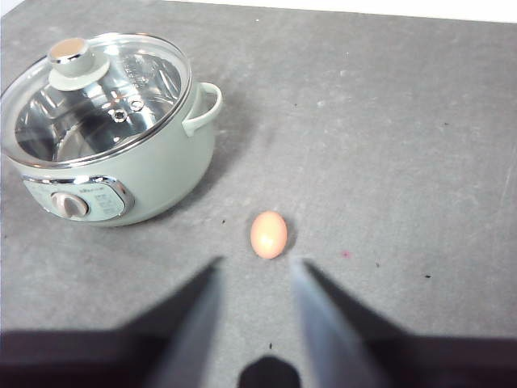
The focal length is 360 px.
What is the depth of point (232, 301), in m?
0.405
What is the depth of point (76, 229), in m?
0.484
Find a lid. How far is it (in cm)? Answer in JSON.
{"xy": [101, 93], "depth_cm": 48.4}
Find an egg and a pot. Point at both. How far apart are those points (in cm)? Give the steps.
Egg: pixel (268, 236), depth ≈ 40.6 cm
Pot: pixel (108, 133), depth ≈ 50.2 cm
Gap in the image plane ≈ 25.4 cm
Depth gap = 50.2 - 40.6 = 9.6 cm
Distance = √(gap in the image plane² + depth gap²) = √(25.4² + 9.6²) = 27.2 cm
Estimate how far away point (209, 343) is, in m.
0.104
